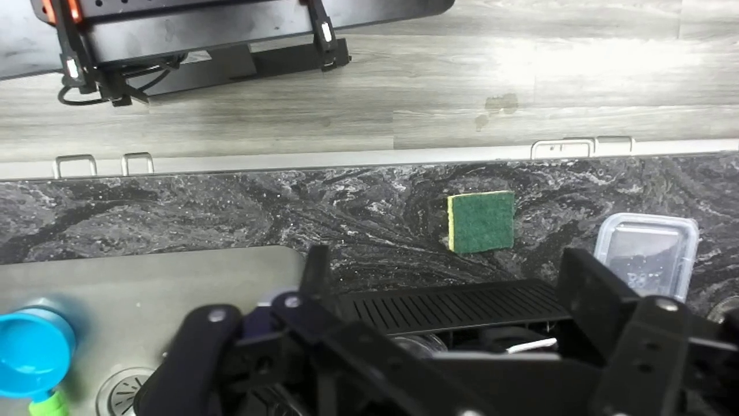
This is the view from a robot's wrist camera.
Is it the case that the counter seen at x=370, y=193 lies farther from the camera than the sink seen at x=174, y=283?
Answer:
no
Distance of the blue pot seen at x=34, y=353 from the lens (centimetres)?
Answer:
It's roughly 58.3 cm from the lens.
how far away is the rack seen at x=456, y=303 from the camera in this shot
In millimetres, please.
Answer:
Somewhere near 430 mm.
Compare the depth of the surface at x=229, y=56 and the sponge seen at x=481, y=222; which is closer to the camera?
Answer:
Closer: the sponge seen at x=481, y=222
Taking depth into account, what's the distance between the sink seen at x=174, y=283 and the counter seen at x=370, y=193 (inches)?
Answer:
Somewhere around 12.8 in.
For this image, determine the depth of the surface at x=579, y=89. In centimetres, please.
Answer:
That's 154.3 cm.
